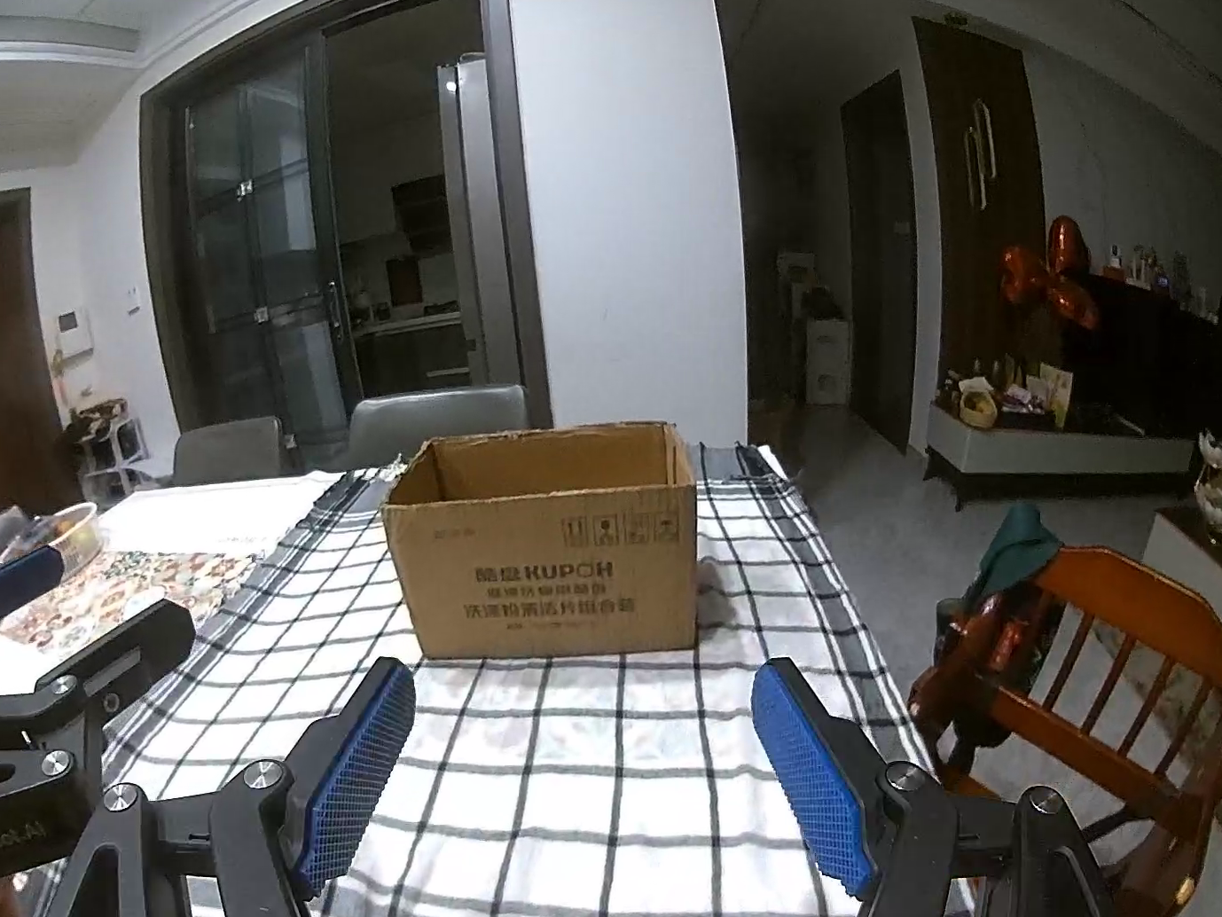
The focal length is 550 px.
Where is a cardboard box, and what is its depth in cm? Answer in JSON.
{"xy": [528, 540], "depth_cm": 39.1}
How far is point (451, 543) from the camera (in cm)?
39.4
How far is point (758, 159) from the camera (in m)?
3.121
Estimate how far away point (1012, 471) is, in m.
1.869
